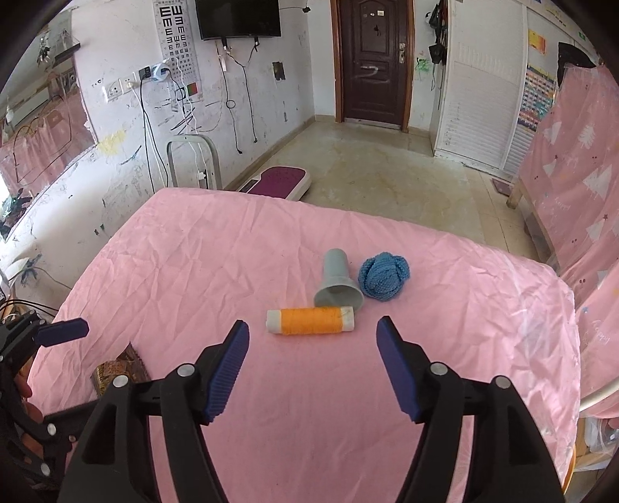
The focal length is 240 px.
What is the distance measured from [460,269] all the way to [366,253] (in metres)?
0.085

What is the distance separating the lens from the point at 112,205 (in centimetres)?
76.3

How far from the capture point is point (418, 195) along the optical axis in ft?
4.985

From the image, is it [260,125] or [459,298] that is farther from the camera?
[260,125]

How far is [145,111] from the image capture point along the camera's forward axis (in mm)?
738

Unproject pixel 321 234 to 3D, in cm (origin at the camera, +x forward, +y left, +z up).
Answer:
(21.5, -1.0, 2.7)

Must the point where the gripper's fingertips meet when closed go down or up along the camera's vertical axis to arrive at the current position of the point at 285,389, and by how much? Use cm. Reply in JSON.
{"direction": "down", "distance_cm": 4.2}

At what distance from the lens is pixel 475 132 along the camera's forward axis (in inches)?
62.32

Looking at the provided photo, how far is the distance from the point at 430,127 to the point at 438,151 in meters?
0.570

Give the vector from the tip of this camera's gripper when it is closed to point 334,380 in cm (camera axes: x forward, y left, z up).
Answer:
(0.5, -1.4, -3.6)

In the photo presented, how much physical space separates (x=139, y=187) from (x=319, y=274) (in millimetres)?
1147

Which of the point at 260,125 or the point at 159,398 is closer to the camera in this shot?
the point at 159,398

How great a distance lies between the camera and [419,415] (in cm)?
5.8

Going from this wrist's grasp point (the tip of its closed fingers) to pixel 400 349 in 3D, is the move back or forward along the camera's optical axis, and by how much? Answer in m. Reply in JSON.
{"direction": "back", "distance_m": 0.044}

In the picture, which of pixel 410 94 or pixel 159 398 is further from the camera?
pixel 410 94

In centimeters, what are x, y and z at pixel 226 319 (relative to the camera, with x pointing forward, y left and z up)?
(16.6, 6.2, -4.2)

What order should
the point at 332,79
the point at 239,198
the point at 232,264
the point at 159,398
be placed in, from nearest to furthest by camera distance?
1. the point at 159,398
2. the point at 232,264
3. the point at 239,198
4. the point at 332,79

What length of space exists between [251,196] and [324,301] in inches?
6.50

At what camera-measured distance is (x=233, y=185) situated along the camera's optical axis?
1598 millimetres

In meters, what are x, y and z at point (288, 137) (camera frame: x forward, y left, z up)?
(2.181, 0.221, 1.290)

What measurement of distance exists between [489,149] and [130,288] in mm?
2659

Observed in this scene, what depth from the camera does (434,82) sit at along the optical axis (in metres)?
1.731

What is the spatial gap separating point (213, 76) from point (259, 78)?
52.6 cm

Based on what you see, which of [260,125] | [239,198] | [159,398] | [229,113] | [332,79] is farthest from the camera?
[332,79]

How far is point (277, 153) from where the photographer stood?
2020 mm

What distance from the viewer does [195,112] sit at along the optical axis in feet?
3.374

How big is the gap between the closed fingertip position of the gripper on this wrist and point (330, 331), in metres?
0.026
